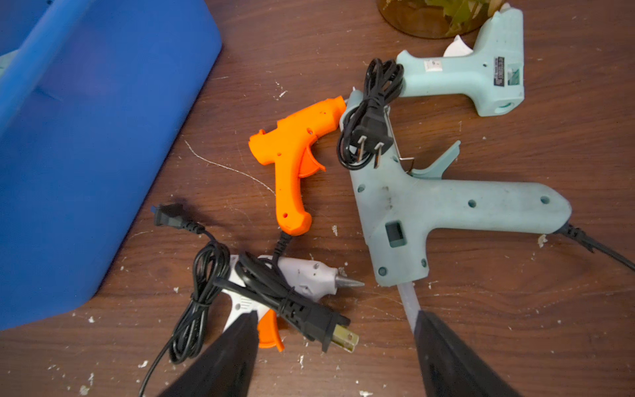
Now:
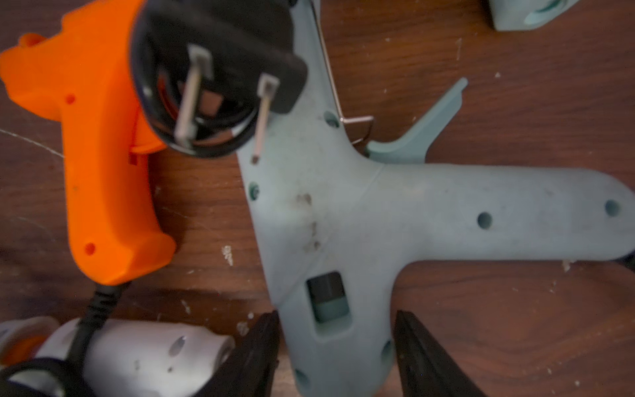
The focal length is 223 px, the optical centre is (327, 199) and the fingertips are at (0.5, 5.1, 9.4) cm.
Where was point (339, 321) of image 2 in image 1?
[400, 241]
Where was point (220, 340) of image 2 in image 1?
[334, 268]
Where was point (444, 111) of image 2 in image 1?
[449, 156]
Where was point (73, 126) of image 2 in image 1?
[280, 164]
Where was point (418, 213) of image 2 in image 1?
[437, 199]
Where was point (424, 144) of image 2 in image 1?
[440, 170]
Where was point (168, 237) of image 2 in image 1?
[310, 216]
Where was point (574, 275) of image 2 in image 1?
[547, 249]
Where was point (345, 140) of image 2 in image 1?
[400, 167]
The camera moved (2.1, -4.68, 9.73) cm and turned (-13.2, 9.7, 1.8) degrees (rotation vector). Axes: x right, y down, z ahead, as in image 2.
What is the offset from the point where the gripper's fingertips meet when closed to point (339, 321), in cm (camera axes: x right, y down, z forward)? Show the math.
In image 1: (400, 241)
Lens distortion: small
Without the rotation = (400, 241) rotated by (13.2, -9.7, -1.8) degrees = (360, 187)
Shift in y = 187 − 321 = -134 px
Pixels from centre = 187 − 199 = -12 px
Depth = (focal length × move down − pixels from centre × move ahead) ÷ shift = (223 × (-4.68) − (-12) × 9.73) ÷ (-134) = (-1043.64 − (-116.76)) ÷ (-134) = -926.88 ÷ (-134) = 6.9 cm
Right of the camera ≈ 0.4 cm
Down from the camera ≈ 3.5 cm
From the fingertips = (right, down, depth) − fingertips = (0.4, 3.5, 6.9) − (0.5, 5.1, 9.4) = (-0.1, -1.6, -2.5) cm
Would closing now pinch that exact spot? no
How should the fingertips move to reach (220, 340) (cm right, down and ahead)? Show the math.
In image 1: (334, 268)
Lens distortion: small
Without the rotation = (334, 268) rotated by (13.2, -9.7, -1.8) degrees = (298, 215)
Shift in y = 215 − 340 = -125 px
Pixels from centre = 215 − 199 = 16 px
Depth = (focal length × move down − pixels from centre × move ahead) ÷ shift = (223 × (-4.68) − 16 × 9.73) ÷ (-125) = (-1043.64 − 155.68) ÷ (-125) = -1199.32 ÷ (-125) = 9.6 cm
Right of the camera ≈ -4.7 cm
Down from the camera ≈ 5.7 cm
From the fingertips = (right, down, depth) − fingertips = (-4.7, 5.7, 9.6) − (0.5, 5.1, 9.4) = (-5.2, 0.6, 0.2) cm
Would closing now pinch that exact spot? no
